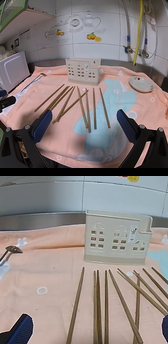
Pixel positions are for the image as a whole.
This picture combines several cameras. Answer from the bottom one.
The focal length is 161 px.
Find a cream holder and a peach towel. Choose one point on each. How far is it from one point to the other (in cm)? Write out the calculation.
Cream holder: pixel (117, 240), depth ~ 43.7 cm
Peach towel: pixel (44, 310), depth ~ 30.0 cm
Gap across the image ~ 22.9 cm
Depth gap = 43.7 - 30.0 = 13.7 cm
Total distance = sqrt(gap across the image**2 + depth gap**2) = sqrt(22.9**2 + 13.7**2) = 26.7 cm
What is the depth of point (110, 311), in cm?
31.8
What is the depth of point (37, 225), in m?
0.503
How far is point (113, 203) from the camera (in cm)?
54.4
